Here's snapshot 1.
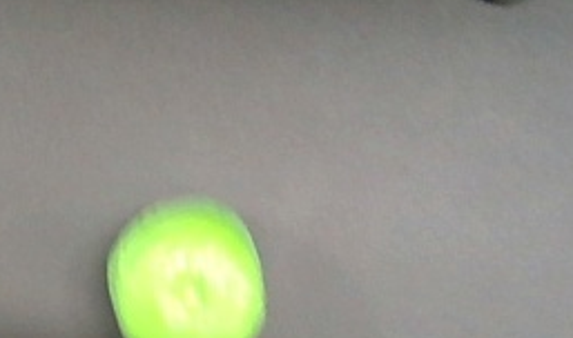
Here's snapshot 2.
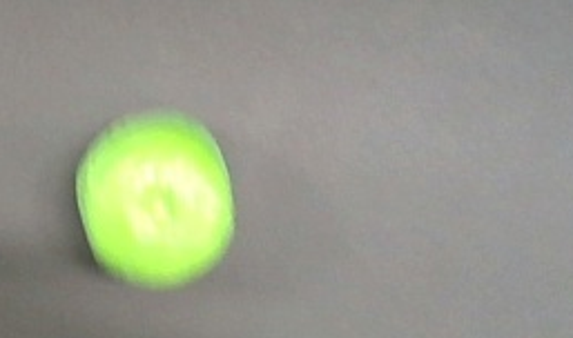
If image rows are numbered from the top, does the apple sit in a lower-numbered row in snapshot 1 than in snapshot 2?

no

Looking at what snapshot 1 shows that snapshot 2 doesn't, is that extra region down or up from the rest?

up

